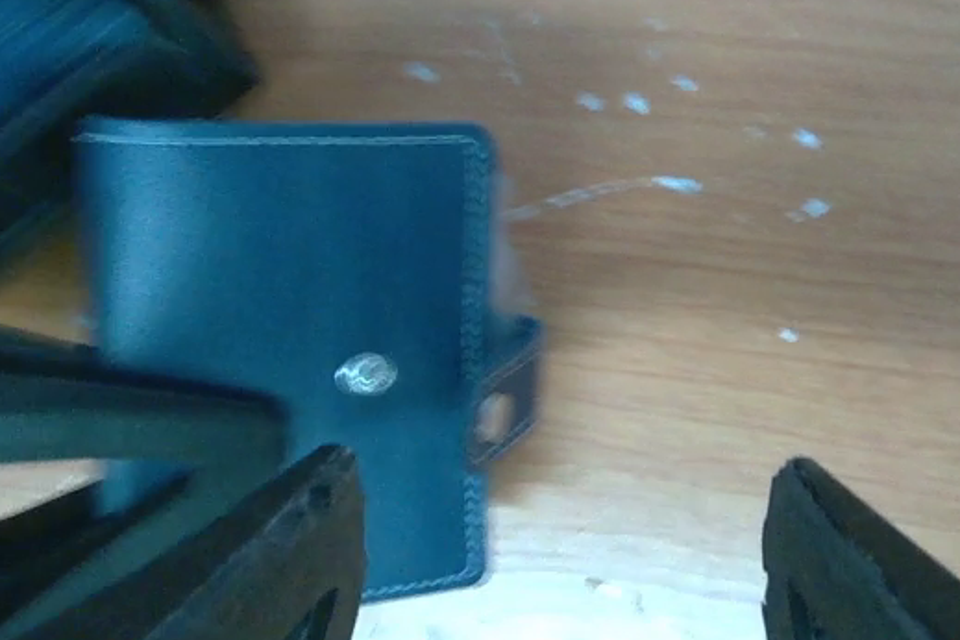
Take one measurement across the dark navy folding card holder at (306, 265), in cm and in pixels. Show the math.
Actual size ≈ 8.9 cm
Edges: (102, 356), (537, 363)
Apparent size = sqrt((537 - 102)^2 + (363 - 356)^2) = 435 px
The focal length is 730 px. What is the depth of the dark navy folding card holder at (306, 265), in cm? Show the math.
Depth = focal length * actual size / apparent size = 730 * 8.9 / 435 = 14.9 cm
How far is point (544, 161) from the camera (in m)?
0.20
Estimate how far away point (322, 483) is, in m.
0.08
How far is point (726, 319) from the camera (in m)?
0.18
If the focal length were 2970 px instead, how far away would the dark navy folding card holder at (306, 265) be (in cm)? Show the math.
Depth = focal length * actual size / apparent size = 2970 * 8.9 / 435 = 60.8 cm
